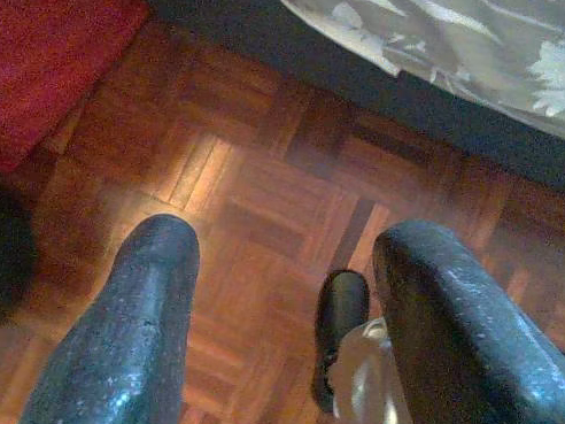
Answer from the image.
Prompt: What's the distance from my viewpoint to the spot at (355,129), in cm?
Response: Estimated at 67.7 cm.

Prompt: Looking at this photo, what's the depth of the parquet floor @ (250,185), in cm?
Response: The depth is 66.7 cm.

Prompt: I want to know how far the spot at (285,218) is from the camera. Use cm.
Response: Its depth is about 66.8 cm.

